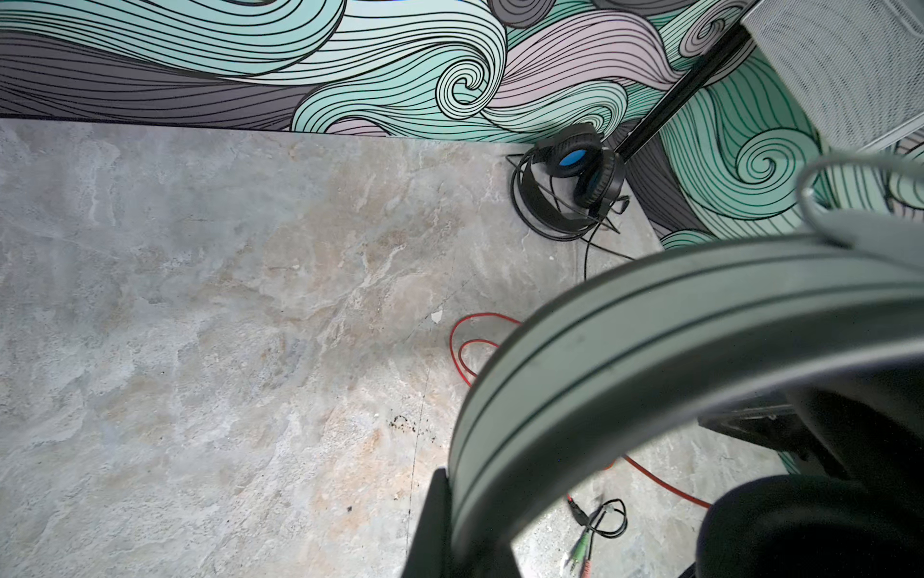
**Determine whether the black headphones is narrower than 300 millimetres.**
Yes.

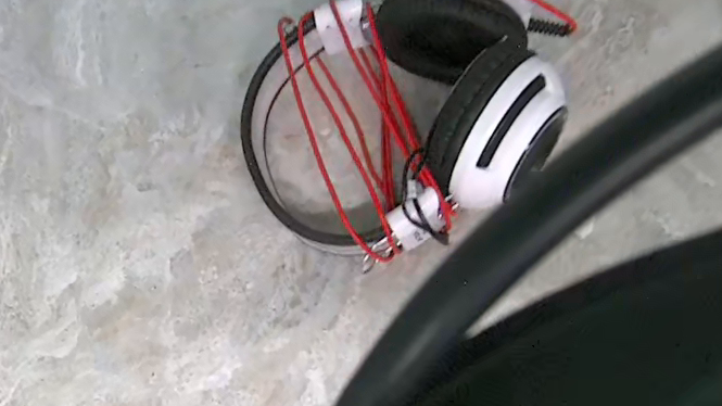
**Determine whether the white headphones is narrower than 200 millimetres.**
Yes.

